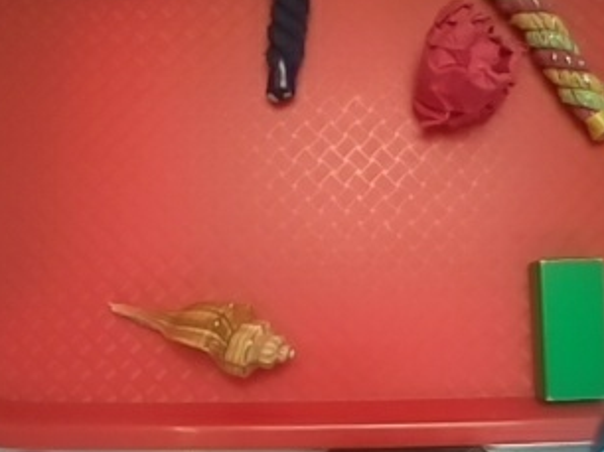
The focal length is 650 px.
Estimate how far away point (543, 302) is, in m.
0.28
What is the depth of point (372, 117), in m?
0.30
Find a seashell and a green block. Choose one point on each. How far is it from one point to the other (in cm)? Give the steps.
Seashell: at (224, 330), depth: about 27.9 cm
Green block: at (571, 291), depth: about 28.5 cm
Offset across the image: about 15.2 cm
Depth offset = 28.5 - 27.9 = 0.6 cm
Total distance = sqrt(offset across the image^2 + depth offset^2) = sqrt(15.2^2 + 0.6^2) = 15.2 cm
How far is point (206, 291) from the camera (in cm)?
29.4
